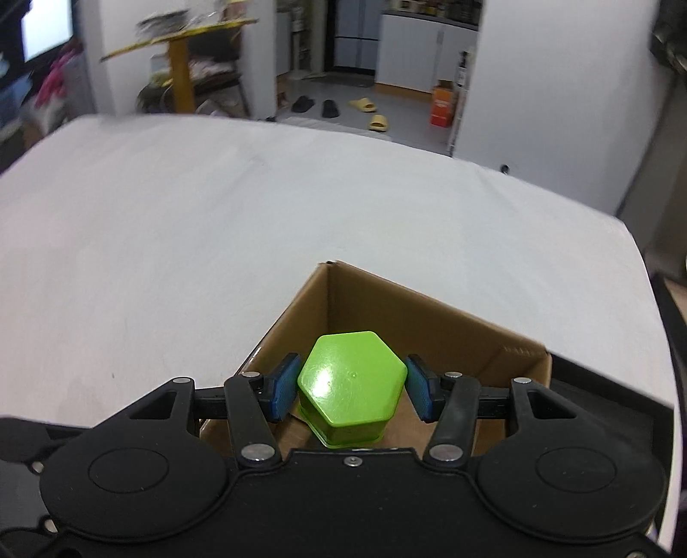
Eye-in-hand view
Query: how much further is the tabletop at (215, 236) than the spot at pixel (358, 379) from the cam
Result: 24.3 cm
Query: Give a pixel on an orange carton, and its distance along the optical axis in cm.
Result: (442, 105), 183.3 cm
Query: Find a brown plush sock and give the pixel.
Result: I don't see any brown plush sock in this image.
